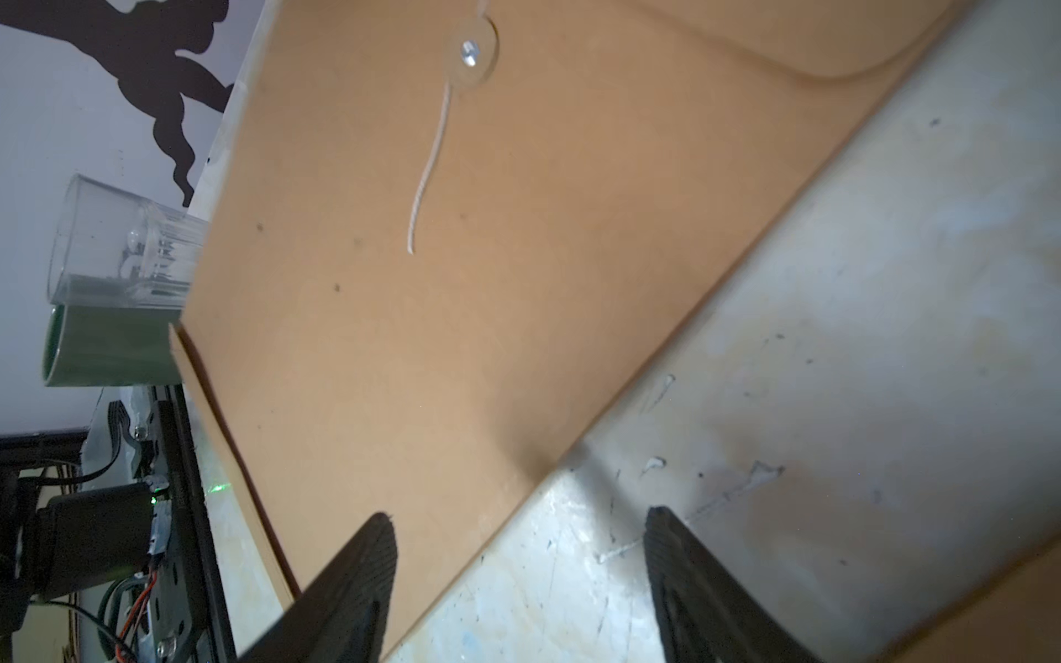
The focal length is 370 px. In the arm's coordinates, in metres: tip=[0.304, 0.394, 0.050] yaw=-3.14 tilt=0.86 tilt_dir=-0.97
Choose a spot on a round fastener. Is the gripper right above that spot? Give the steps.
Round fastener: pixel (470, 51)
Spot straight below the gripper: (569, 506)
Gap right in the picture ≈ -0.037 m
Gap up in the picture ≈ 0.170 m
Picture right, in the arm's axes = (cos(yaw), sin(yaw)) = (cos(-3.14), sin(-3.14)) = (-1.000, -0.002)
Picture up, in the arm's axes = (-sin(yaw), cos(yaw)) = (0.002, -1.000)
Move = gap right × picture right + gap up × picture up = -0.037 × (-1.000, -0.002) + 0.170 × (0.002, -1.000) = (0.037, -0.170) m
Target = tip + move = (0.304, 0.394) + (0.037, -0.170) = (0.341, 0.224) m
Length of the move = √(0.037² + (-0.170)²) = 0.174 m
Lined up (within 0.02 m)? 0.174 ≥ 0.02, so no
